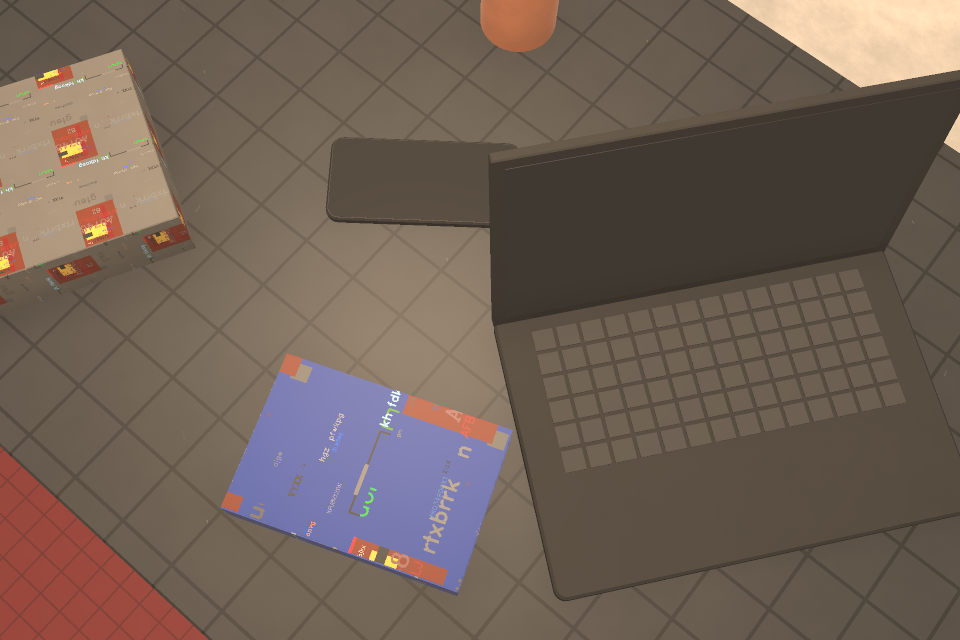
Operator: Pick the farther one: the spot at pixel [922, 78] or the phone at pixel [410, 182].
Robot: The phone at pixel [410, 182]
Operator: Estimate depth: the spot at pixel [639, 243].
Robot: 738 millimetres
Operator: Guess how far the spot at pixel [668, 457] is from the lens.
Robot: 762 millimetres
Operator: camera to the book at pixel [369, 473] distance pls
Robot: 737 millimetres
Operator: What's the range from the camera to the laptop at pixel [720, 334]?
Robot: 794 millimetres
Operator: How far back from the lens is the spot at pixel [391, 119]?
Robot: 868 millimetres
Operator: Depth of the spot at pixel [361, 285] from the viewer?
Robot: 816 millimetres
